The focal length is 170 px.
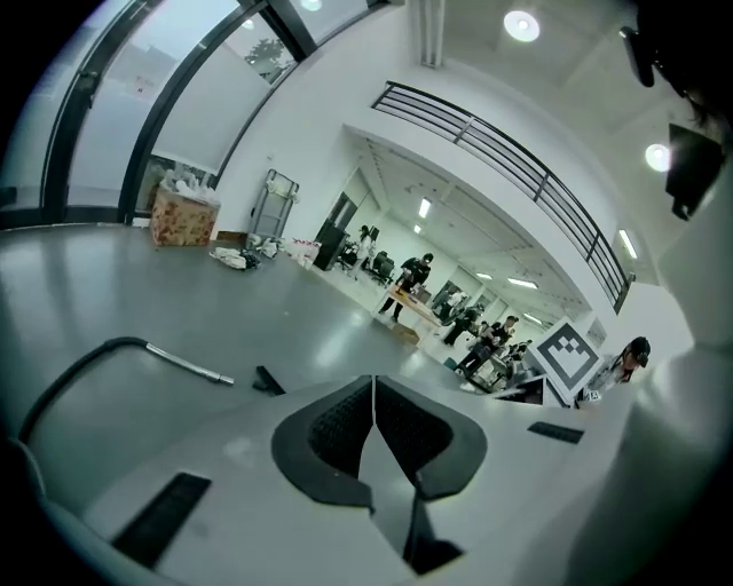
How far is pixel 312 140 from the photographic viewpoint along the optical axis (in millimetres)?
2000

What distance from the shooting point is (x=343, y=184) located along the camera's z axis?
11.812 feet

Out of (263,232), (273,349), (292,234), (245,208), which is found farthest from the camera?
(292,234)

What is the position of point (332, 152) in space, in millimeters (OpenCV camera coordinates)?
(-701, -2616, 2585)

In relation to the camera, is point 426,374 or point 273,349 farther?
point 426,374

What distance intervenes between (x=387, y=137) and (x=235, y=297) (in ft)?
9.698

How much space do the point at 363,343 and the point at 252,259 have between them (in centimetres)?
163.8

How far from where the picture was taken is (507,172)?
1.894 metres

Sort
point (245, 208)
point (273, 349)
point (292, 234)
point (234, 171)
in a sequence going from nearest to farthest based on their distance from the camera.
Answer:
point (273, 349)
point (234, 171)
point (245, 208)
point (292, 234)

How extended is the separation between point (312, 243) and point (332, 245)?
2.428 ft

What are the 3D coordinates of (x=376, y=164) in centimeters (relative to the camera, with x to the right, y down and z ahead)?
(12.2, -327.0, 367.4)

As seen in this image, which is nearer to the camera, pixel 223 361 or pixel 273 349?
pixel 223 361

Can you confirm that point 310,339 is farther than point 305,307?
No

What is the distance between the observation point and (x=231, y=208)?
5.494ft

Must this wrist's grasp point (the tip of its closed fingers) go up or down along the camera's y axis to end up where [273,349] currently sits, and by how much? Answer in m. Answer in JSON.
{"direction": "down", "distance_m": 0.328}

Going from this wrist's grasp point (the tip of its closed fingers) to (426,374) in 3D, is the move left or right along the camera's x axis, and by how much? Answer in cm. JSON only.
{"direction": "right", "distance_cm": 72.7}

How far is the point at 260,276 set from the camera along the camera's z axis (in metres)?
1.793

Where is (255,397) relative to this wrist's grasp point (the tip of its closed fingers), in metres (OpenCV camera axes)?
(-0.615, 0.483, 0.627)

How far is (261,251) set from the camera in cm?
224.9

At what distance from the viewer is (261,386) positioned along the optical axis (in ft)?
2.680

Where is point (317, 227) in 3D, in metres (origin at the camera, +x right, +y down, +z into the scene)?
(-1.231, -1.596, 3.741)

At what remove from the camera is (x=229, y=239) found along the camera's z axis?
6.162 feet

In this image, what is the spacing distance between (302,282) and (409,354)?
1860mm

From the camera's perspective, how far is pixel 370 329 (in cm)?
238.2

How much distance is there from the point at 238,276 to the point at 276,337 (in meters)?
0.865

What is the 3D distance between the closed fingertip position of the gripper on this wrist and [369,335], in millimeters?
2123

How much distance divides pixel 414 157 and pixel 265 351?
10.215 feet
